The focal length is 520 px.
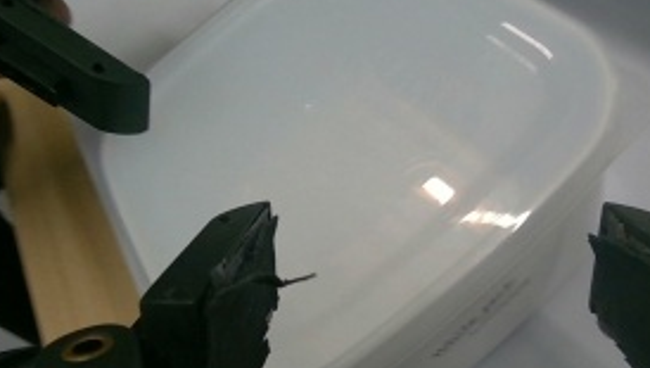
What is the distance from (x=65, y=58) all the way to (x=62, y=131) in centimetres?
22.5

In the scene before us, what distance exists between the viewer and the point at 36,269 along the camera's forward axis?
0.289 metres

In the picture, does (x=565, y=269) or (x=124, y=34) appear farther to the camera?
(x=124, y=34)

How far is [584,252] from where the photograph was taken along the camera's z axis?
0.146 meters

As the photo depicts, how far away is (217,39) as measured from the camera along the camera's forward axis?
0.528 feet

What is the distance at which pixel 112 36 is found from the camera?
0.335 meters

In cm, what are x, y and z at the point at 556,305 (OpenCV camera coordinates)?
(6.8, 3.6, 14.3)

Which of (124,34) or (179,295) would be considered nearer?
(179,295)

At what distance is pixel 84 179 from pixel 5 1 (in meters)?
0.175

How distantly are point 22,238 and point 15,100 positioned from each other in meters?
0.132

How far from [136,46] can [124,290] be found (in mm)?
146

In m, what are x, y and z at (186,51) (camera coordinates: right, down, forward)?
(-0.041, -0.040, 0.163)

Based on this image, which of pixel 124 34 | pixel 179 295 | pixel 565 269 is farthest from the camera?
pixel 124 34

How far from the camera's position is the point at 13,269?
1.446 feet

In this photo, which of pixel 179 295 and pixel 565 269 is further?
pixel 565 269

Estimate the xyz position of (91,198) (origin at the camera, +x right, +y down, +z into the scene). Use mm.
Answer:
(-125, 8, 297)

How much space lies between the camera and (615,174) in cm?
15.4

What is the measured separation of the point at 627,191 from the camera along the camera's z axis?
150 millimetres

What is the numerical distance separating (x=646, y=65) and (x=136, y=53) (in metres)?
0.264

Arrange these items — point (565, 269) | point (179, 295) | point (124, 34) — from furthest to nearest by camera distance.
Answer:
point (124, 34) → point (565, 269) → point (179, 295)

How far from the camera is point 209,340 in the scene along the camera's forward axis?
0.213 ft

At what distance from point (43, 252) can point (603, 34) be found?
0.291m

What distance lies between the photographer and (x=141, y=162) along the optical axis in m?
0.152
